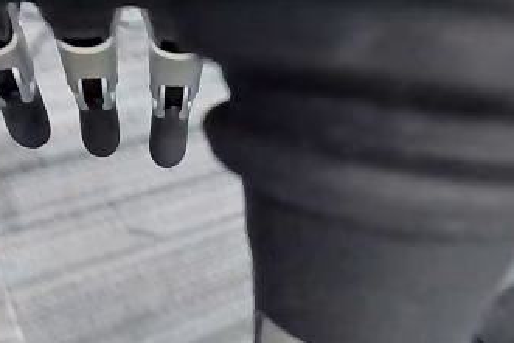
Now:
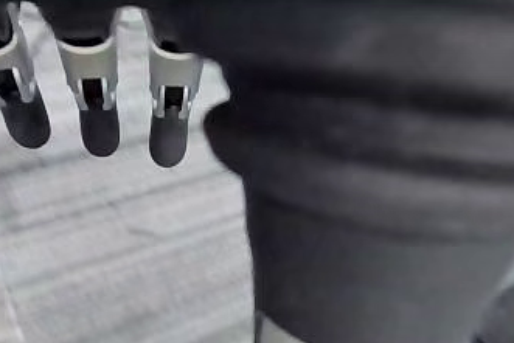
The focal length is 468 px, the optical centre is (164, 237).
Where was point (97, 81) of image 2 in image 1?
on the gripper
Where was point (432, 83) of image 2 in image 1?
on the gripper
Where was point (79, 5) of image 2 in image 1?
on the gripper
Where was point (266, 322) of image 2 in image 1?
on the gripper
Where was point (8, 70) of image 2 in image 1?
on the gripper
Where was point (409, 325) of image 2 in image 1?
on the gripper
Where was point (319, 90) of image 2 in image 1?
on the gripper
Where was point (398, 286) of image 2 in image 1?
on the gripper
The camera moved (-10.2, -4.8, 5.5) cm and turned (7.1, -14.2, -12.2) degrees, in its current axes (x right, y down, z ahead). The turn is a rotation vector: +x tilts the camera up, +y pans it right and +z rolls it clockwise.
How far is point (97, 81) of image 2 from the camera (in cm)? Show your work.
Same point in image 1: it moves with the camera, so can't triangulate
Depth ≈ 16.6 cm
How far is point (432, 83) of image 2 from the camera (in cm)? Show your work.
Same point in image 1: it moves with the camera, so can't triangulate
Depth ≈ 4.3 cm
